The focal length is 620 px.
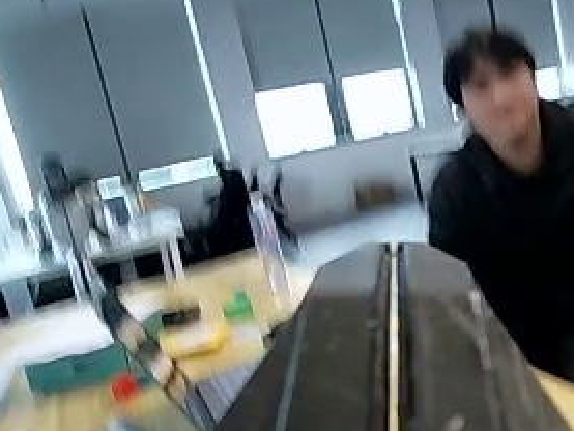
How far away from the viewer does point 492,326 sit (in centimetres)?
6.8

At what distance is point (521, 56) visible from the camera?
0.95 m

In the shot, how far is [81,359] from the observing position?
0.96 m

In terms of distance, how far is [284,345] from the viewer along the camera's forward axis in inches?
2.68
